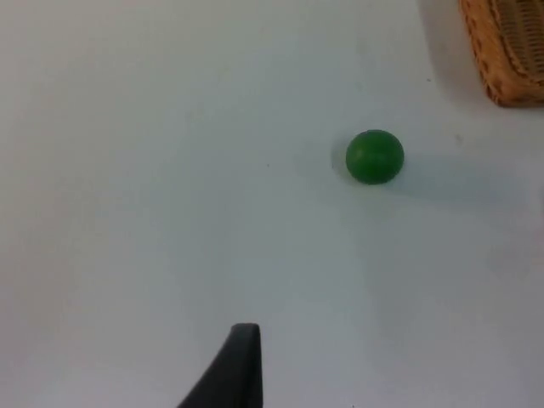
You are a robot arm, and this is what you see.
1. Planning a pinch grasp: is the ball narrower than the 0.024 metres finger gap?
No
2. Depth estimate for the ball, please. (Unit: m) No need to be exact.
0.39
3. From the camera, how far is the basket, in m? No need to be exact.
0.42
